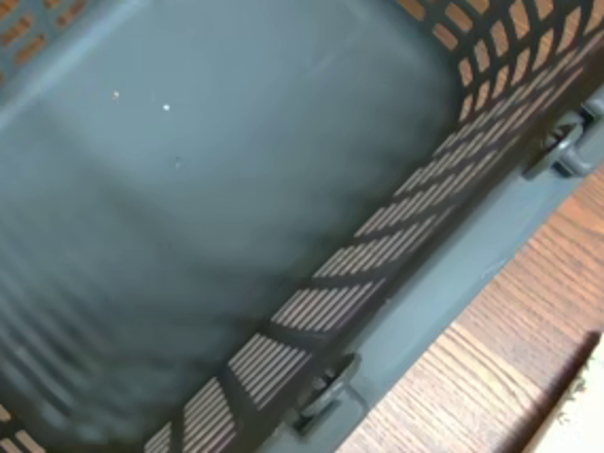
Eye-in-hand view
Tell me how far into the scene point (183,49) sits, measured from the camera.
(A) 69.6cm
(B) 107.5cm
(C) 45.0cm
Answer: C
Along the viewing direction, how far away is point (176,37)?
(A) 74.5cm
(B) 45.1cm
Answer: B
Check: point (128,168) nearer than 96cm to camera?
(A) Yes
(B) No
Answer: A
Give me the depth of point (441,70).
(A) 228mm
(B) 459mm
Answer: B
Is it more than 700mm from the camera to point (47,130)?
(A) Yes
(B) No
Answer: B
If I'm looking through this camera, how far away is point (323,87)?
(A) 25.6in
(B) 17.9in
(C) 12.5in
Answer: B
